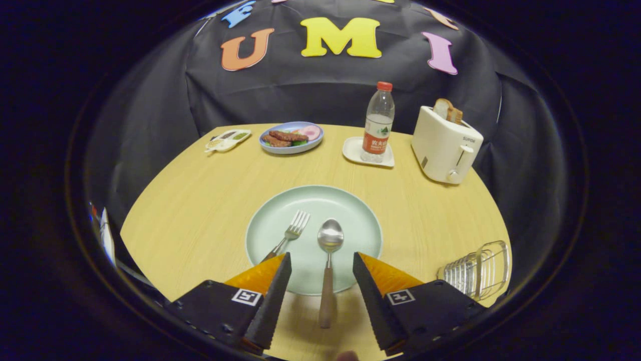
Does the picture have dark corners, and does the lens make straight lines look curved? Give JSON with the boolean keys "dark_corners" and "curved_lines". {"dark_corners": true, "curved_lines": true}
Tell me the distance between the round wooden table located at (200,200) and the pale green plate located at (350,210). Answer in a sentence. I'd say 33.5 centimeters.
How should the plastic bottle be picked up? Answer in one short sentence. Grip it gently around the middle and keep it upright so it isn't squashed or tipped.
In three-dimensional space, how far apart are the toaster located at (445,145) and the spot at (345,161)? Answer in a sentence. I get 25.6 centimeters.
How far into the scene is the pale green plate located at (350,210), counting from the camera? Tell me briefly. 27.3 centimeters from the camera.
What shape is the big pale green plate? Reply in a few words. Round, like a circle.
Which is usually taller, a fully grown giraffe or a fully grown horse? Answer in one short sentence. A fully grown giraffe is usually much taller than a horse.
